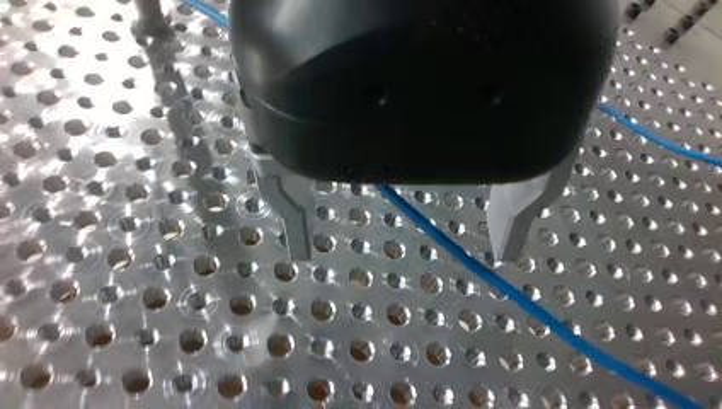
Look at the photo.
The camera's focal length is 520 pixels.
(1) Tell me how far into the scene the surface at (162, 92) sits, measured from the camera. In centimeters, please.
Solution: 22.5 centimeters
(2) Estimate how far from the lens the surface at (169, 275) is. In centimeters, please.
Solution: 18.1 centimeters
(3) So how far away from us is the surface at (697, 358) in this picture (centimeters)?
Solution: 21.1 centimeters
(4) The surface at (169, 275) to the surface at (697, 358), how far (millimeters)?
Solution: 209 millimeters
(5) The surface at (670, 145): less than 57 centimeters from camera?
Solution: yes
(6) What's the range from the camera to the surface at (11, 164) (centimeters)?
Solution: 19.1 centimeters
